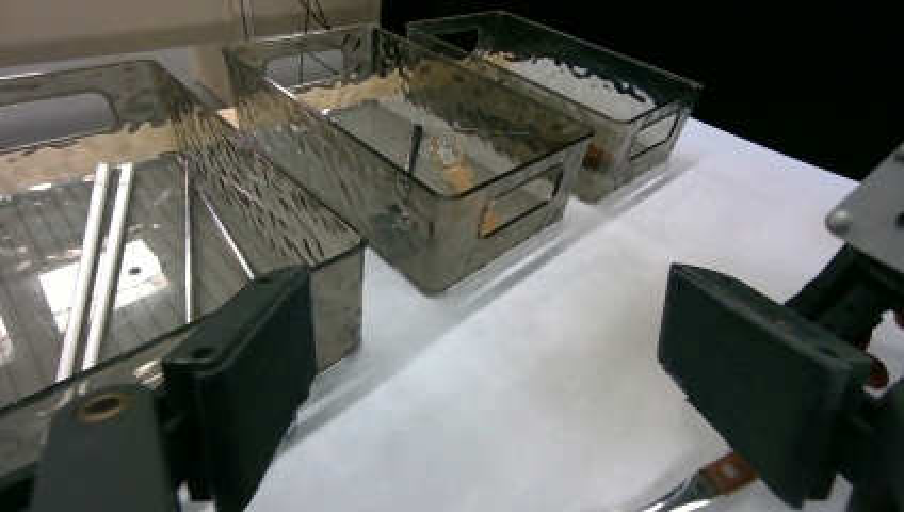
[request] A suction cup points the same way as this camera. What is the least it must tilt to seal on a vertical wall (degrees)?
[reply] About 41 deg.
